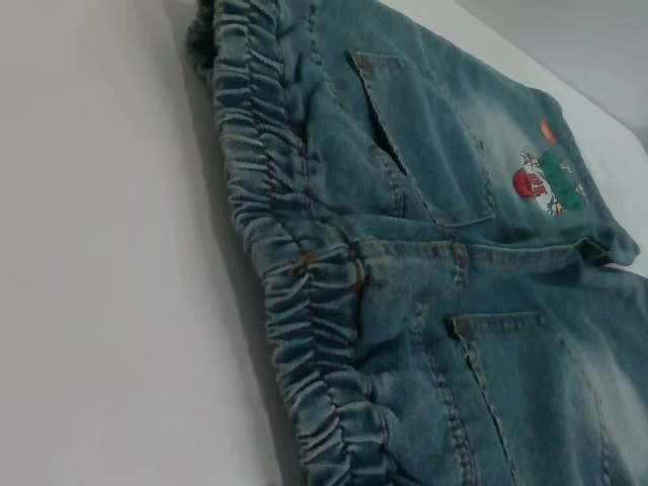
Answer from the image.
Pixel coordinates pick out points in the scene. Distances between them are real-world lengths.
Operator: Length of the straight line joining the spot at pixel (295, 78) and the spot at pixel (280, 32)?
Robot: 2.2 cm.
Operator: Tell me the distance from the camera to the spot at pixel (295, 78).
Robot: 30.0 cm.
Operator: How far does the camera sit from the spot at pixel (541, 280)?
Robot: 42.5 cm.
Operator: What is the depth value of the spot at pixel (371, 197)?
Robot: 29.6 cm.
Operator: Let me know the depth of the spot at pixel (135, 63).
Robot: 25.0 cm.
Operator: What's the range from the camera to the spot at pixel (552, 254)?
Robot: 38.0 cm.
